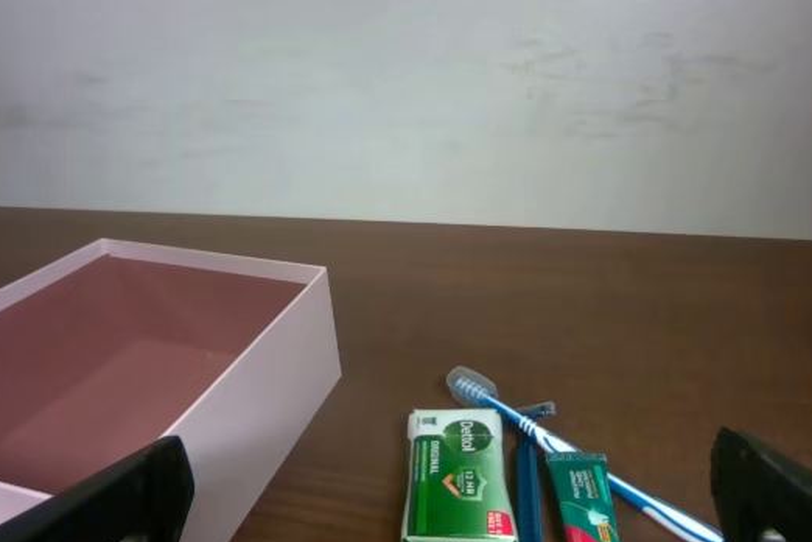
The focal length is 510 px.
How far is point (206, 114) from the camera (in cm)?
61.1
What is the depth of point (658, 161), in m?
0.566
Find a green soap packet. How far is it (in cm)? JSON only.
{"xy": [461, 483], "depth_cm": 25.6}
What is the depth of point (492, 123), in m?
0.571
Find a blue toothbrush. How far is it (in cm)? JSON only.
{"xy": [520, 421], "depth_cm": 31.3}
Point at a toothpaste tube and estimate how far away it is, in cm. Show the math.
Location: (585, 506)
Opposite edges: (561, 510), (611, 501)
Size in pixels = √((611 - 561)² + (510 - 501)²) = 51 px
Actual size ≈ 2.7 cm
Distance = focal length × actual size / size in pixels = 510 × 2.7 / 51 = 27.0 cm
